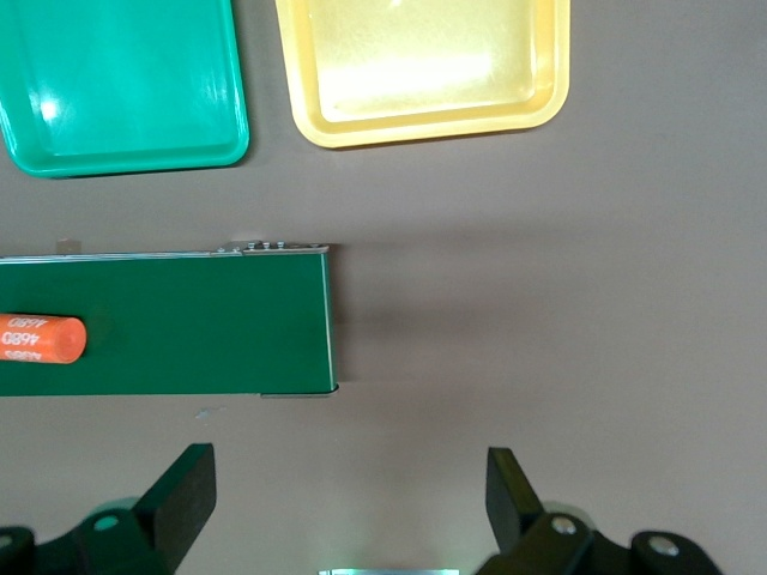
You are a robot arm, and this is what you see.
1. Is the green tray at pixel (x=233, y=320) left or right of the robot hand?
left
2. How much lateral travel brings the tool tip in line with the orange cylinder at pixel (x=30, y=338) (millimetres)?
left by 332
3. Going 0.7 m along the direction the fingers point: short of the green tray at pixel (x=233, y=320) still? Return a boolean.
false
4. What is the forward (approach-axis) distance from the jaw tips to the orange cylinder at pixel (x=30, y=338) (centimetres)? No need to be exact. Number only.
28
